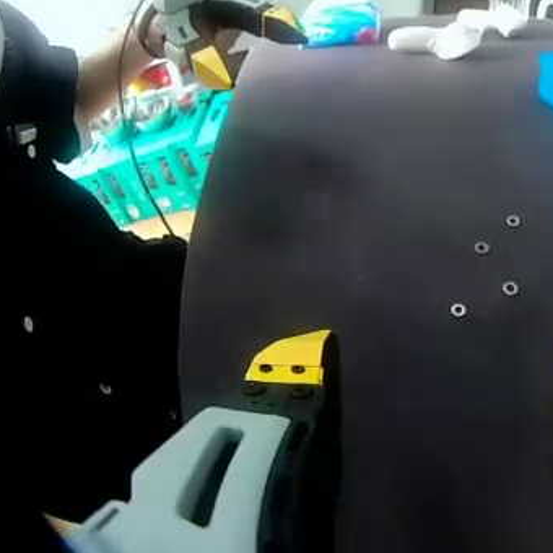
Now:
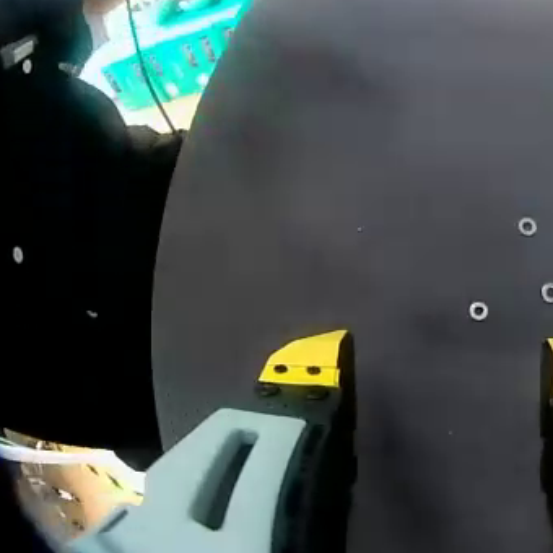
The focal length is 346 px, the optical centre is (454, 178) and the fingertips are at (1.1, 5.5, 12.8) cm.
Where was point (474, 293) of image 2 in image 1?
[450, 298]
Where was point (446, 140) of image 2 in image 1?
[407, 198]
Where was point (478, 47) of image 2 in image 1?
[420, 131]
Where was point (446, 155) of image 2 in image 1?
[409, 208]
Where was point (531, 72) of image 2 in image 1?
[463, 142]
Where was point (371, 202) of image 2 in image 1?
[355, 247]
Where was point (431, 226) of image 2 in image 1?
[407, 258]
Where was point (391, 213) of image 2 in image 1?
[372, 253]
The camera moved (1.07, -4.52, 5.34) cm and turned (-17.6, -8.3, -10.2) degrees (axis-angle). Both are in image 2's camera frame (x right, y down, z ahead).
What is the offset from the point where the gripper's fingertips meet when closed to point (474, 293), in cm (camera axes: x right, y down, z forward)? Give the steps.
In image 1: (450, 298)
Lens distortion: small
With the camera's turn undone = (450, 298) rotated by (17.6, 8.3, 10.2) degrees = (488, 190)
Shift in y = 190 - 293 = -103 px
Pixels from centre = 190 - 178 = 12 px
Depth = (focal length * move down - pixels from centre * move ahead) / shift = (346 * (-4.52) - 12 * 5.34) / (-103) = (-1563.92 - 64.08) / (-103) = -1628 / (-103) = 15.8 cm
Right of the camera: about 1.0 cm
Down from the camera: about 5.5 cm
From the fingertips = (right, down, depth) - fingertips = (1.0, 5.5, 15.8) - (1.1, 5.5, 12.8) = (-0.1, 0.0, 3.0) cm
Between the fingers? no
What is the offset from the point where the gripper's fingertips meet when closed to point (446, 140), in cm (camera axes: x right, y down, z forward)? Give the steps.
In image 1: (407, 198)
Lens distortion: small
With the camera's turn undone = (407, 198) rotated by (17.6, 8.3, 10.2) degrees = (464, 86)
Shift in y = 86 - 140 = -54 px
Pixels from centre = 86 - 178 = -92 px
Depth = (focal length * move down - pixels from centre * move ahead) / shift = (346 * (-4.52) - (-92) * 5.34) / (-54) = (-1563.92 - (-491.28)) / (-54) = -1072.64 / (-54) = 19.9 cm
Right of the camera = (x - centre x) * depth / focal length = (446 - 454) * 19.9 / 346 = -0.5 cm
Down from the camera = (y - centre y) * depth / focal length = (140 - 178) * 19.9 / 346 = -2.2 cm
From the fingertips = (right, down, depth) - fingertips = (-0.5, -2.2, 19.9) - (1.1, 5.5, 12.8) = (-1.6, -7.7, 7.1) cm
Between the fingers? no
